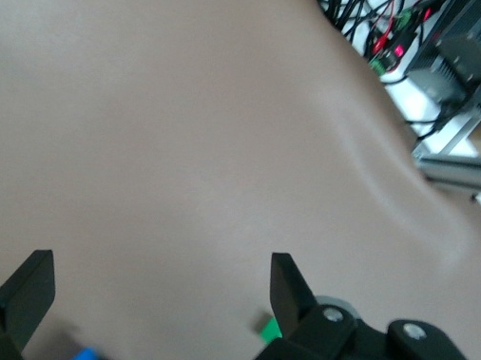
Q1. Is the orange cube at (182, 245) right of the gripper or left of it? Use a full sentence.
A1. I'd need a view that shows the orange cube, and this one doesn't.

Q2. green cube visible? Return a boolean.
A2. True

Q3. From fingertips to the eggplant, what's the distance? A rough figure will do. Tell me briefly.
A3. I can't spot any eggplant.

